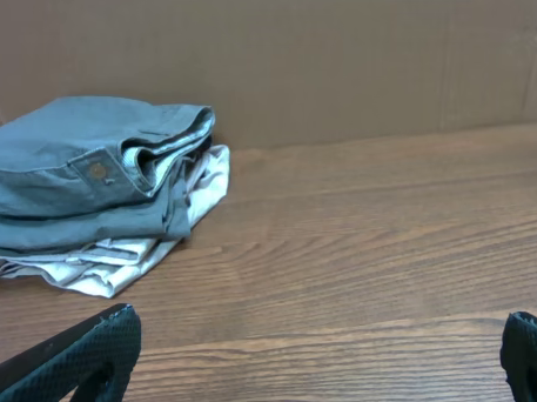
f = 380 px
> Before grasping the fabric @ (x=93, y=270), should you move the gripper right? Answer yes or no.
No
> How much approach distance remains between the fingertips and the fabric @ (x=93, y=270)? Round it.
Approximately 21 centimeters
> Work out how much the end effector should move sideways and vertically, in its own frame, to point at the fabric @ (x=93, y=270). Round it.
Left by 21 centimeters; down by 15 centimeters
